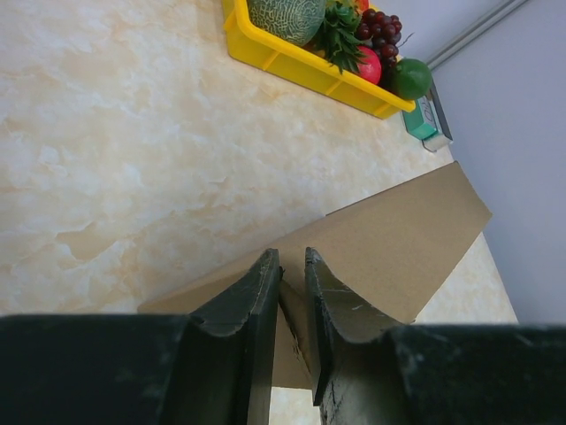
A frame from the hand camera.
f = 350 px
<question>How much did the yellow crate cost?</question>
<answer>Can't tell from the photo.</answer>
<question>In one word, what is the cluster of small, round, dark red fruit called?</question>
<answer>Grapes</answer>
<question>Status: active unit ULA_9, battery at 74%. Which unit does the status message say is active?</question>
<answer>The active unit is ULA_9.</answer>
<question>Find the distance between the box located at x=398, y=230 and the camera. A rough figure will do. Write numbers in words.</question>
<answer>Nine inches</answer>
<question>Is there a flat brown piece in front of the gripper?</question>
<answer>Yes, there is.</answer>
